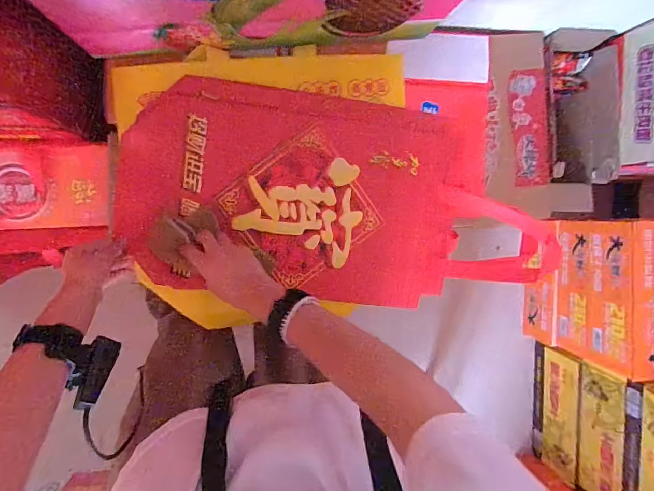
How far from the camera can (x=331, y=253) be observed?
60.8cm

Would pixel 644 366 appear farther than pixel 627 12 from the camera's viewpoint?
Yes

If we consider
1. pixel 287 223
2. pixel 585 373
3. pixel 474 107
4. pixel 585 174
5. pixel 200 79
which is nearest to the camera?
pixel 200 79

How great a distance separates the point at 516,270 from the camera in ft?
2.007

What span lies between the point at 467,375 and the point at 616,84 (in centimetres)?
105.8

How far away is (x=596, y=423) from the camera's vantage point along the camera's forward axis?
124.5 cm

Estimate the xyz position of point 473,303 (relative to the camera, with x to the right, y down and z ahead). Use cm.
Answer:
(48.7, 19.1, 139.9)

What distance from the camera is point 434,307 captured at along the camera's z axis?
136.0cm

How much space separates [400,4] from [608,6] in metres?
0.786

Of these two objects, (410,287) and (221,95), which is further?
(410,287)

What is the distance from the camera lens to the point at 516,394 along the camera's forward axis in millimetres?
1485

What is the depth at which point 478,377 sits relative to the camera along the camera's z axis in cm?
154.5

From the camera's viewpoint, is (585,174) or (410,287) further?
(585,174)

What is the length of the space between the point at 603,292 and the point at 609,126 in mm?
443

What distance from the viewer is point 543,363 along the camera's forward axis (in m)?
1.414

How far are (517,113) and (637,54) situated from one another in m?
0.277

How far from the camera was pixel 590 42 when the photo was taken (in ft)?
3.145

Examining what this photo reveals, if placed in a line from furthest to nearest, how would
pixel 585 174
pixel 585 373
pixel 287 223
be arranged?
1. pixel 585 373
2. pixel 585 174
3. pixel 287 223

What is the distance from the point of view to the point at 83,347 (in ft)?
1.352

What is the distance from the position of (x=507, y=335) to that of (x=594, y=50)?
0.929 meters

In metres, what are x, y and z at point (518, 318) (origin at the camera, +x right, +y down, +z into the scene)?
(0.653, 0.247, 1.451)

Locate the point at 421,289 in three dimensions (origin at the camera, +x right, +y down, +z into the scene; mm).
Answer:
(144, 67, 643)

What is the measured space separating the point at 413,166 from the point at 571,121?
0.750 meters
